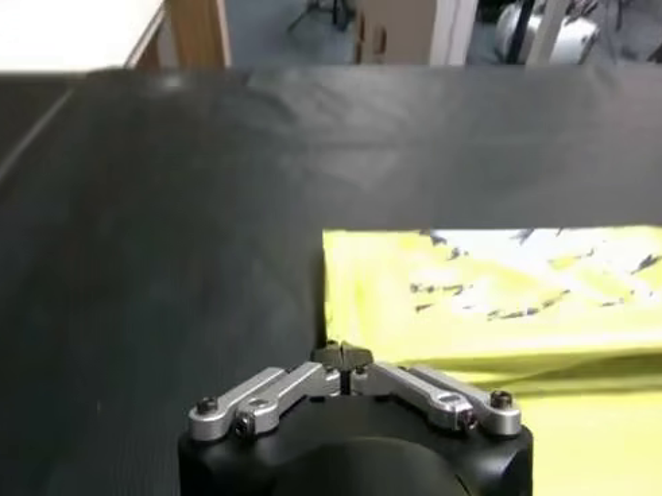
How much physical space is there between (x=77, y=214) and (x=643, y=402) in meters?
0.397

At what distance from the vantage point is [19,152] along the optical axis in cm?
40.5

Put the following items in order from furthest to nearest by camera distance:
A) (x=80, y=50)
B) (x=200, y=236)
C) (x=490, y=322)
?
(x=80, y=50) > (x=200, y=236) > (x=490, y=322)

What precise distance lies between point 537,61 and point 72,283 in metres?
1.649

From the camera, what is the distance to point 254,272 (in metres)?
0.306

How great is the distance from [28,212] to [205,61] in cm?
81.9

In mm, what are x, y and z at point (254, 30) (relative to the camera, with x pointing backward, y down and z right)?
(-3142, -1551, -549)

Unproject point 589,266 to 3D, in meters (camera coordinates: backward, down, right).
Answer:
(-0.296, 0.012, 0.172)

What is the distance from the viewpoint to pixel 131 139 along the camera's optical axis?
428 millimetres

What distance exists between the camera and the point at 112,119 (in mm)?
456

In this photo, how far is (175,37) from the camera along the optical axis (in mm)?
1045

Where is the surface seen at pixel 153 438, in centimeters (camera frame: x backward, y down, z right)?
(-22.1, 9.6, -9.0)

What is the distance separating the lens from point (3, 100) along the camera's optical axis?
0.480 meters

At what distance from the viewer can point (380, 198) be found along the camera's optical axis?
14.74 inches

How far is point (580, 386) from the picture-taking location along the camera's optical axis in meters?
0.257

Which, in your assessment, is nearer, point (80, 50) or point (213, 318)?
point (213, 318)

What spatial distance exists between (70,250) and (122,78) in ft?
0.987

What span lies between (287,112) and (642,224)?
0.346m

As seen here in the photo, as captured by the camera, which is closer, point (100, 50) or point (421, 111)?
point (421, 111)

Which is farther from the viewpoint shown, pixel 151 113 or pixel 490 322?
pixel 151 113

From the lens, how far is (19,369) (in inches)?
9.59

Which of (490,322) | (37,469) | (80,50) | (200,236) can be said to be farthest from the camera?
(80,50)

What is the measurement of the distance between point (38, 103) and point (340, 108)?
33.2cm
